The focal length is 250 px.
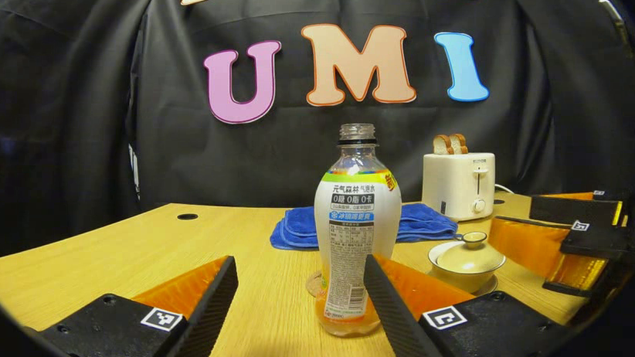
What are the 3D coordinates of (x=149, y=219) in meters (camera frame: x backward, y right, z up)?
(-0.500, -0.409, -0.127)

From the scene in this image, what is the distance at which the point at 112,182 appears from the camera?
22.14 inches

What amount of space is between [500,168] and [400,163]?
381mm

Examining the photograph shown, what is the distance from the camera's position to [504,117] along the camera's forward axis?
0.67 m

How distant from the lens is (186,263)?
30.9 cm

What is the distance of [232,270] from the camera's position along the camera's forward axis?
0.444ft

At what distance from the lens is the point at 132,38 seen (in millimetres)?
529

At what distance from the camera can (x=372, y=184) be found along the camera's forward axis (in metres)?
0.14

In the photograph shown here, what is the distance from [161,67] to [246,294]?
0.81 metres

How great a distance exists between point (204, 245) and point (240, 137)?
44.6cm

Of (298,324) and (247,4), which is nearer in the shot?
(298,324)

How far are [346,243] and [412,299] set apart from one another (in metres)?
0.06

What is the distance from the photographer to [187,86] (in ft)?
2.23

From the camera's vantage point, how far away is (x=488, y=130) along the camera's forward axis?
700 mm

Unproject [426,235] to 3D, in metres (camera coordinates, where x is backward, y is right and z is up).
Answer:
(-0.396, 0.191, -0.117)

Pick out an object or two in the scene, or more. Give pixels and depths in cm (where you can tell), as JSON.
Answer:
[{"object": "table", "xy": [116, 255], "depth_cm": 27.8}, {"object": "cup", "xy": [466, 261]}, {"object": "bottle", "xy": [357, 232], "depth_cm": 14.1}]

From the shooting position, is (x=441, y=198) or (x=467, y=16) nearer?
(x=441, y=198)

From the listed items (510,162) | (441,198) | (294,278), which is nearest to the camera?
(294,278)
